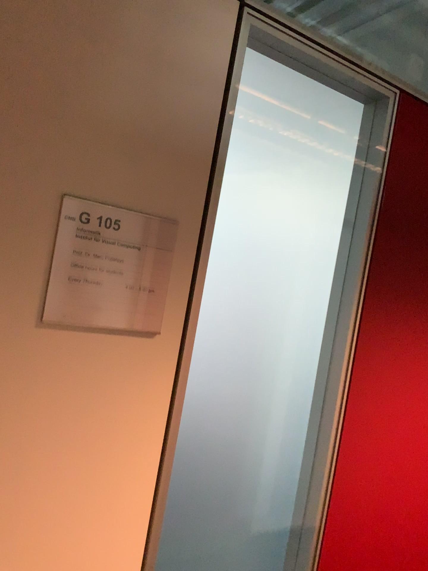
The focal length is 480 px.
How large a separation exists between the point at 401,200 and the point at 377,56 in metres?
2.52

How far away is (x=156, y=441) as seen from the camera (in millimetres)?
914

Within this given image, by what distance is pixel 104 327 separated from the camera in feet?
2.74

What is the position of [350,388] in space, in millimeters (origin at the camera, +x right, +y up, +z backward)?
(338, -269, -1179)

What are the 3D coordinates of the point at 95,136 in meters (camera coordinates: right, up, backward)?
(-0.20, 0.24, -0.80)

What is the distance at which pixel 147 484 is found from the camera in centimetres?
90

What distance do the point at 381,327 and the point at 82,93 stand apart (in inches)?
35.5

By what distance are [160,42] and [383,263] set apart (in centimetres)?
74

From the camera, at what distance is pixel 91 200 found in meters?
0.81

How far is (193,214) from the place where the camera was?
911mm

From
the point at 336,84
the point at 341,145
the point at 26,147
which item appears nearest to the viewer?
the point at 26,147

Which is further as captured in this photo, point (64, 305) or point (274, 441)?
point (274, 441)

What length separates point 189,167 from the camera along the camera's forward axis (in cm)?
90

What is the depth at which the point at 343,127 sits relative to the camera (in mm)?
1225

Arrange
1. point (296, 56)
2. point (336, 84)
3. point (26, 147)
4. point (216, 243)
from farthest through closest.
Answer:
point (216, 243) > point (336, 84) > point (296, 56) > point (26, 147)

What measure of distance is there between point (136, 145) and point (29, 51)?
215 millimetres

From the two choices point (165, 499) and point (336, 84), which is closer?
point (165, 499)

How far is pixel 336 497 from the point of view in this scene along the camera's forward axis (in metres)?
1.20

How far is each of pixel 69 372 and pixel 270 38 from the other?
2.54 ft

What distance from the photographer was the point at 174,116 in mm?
875

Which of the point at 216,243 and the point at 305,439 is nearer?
the point at 305,439

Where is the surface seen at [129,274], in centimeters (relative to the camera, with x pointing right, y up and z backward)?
(-15, 1, -85)

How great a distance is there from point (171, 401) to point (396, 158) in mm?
824
